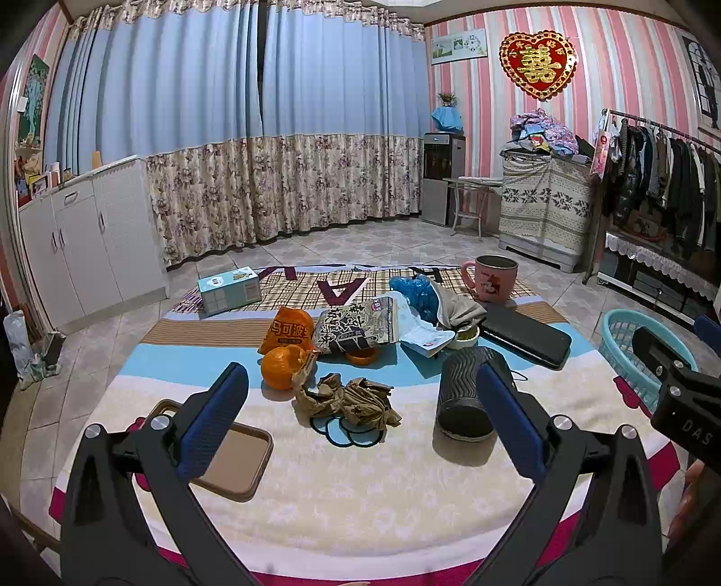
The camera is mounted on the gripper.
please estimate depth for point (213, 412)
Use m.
0.07
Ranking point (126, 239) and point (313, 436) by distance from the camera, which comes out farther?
point (126, 239)
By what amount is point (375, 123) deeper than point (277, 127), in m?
0.48
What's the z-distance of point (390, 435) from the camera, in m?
0.23
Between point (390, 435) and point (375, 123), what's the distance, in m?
2.95
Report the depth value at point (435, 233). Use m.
2.62
